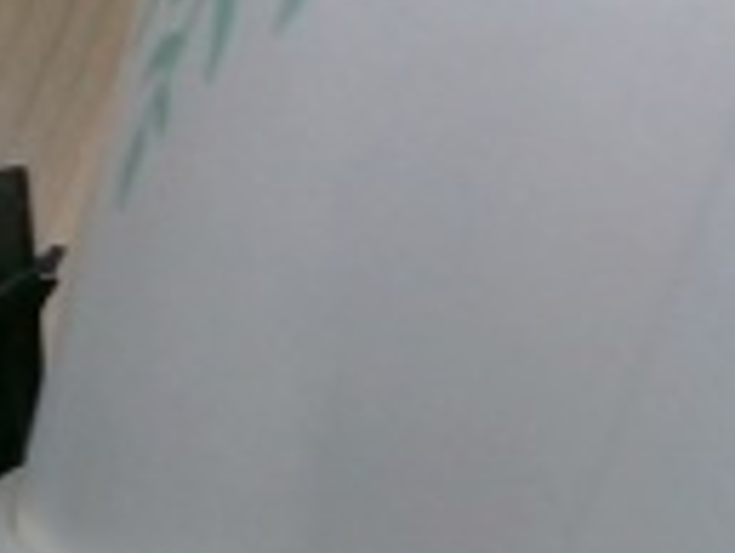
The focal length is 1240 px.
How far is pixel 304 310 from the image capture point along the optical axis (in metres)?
0.064

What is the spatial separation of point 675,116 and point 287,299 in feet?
0.076

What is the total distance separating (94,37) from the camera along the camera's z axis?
28.4 cm

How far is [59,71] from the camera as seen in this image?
277 mm

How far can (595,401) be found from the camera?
0.181 ft

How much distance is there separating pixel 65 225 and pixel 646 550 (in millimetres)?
218

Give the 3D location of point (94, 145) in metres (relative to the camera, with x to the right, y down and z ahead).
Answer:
(-0.059, -0.029, 0.269)

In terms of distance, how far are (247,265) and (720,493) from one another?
0.030 m

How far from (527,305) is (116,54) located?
0.794ft

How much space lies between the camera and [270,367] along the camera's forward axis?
0.228 ft

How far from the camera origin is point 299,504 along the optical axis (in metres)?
0.064

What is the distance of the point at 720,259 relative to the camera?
5.5cm

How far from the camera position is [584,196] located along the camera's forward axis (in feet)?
0.182

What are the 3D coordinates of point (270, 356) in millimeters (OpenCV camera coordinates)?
(-5, 4, 70)

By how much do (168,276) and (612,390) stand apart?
3.0 centimetres

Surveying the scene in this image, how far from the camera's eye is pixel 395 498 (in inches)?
2.24

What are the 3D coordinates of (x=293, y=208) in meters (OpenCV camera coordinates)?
(-0.004, -0.003, 0.062)
